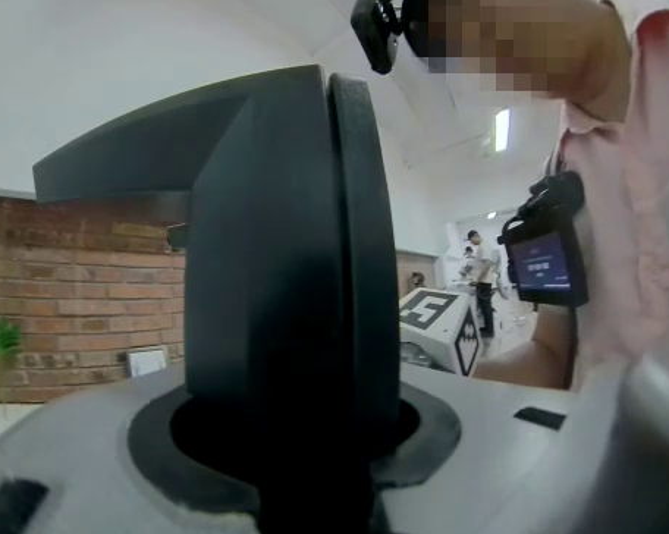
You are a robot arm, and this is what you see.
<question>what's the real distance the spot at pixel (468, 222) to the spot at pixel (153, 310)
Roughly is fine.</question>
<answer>452 cm</answer>
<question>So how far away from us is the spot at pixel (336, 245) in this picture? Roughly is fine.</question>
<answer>6 cm</answer>
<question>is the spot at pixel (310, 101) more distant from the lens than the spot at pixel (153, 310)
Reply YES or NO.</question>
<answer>NO</answer>
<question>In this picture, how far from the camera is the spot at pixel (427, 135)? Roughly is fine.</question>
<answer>276 cm</answer>
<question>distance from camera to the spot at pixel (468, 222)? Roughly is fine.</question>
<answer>379 cm</answer>
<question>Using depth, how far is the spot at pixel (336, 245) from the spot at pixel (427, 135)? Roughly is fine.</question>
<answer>351 cm</answer>
